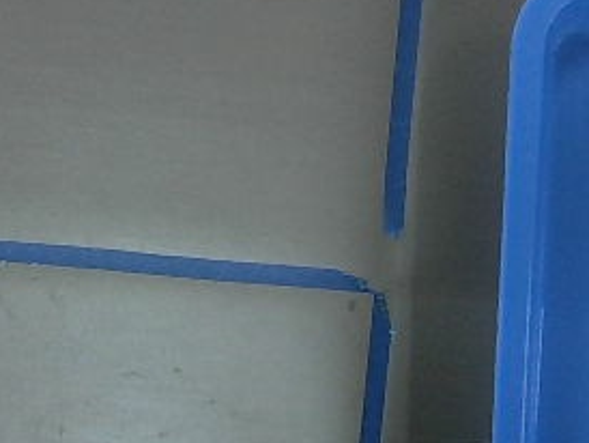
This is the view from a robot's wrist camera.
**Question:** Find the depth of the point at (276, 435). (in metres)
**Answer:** 0.480

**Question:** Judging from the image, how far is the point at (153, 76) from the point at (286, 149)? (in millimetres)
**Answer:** 72

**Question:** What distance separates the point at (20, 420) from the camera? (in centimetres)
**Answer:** 48.5

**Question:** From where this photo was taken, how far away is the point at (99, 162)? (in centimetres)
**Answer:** 47.7

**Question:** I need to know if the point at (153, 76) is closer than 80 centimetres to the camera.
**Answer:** Yes.

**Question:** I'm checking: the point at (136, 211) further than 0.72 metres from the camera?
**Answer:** No.

